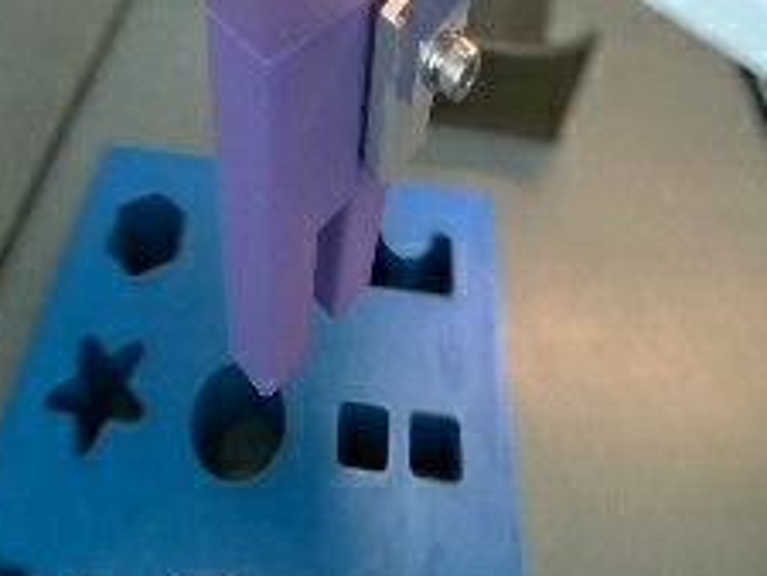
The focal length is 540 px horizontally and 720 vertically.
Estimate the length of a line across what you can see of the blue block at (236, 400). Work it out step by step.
True span ~ 22.9 cm
Edge pixels: (8, 400), (502, 400)
Span in the image = 502 - 8 = 494 px
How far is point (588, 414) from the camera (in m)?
0.302
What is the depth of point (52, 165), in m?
0.381
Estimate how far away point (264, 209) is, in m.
0.130
